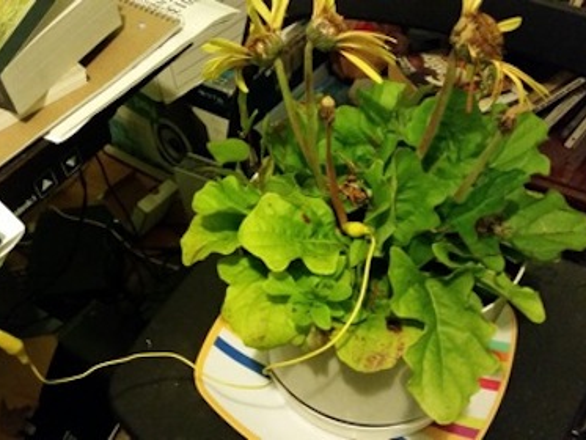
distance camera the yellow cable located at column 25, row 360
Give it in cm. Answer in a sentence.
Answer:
The yellow cable located at column 25, row 360 is at a depth of 76.8cm.
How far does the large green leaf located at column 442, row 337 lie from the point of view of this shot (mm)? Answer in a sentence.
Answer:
The distance between the lens and the large green leaf located at column 442, row 337 is 584mm.
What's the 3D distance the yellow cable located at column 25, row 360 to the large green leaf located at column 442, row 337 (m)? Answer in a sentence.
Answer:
The direct distance between the yellow cable located at column 25, row 360 and the large green leaf located at column 442, row 337 works out to 0.305m.
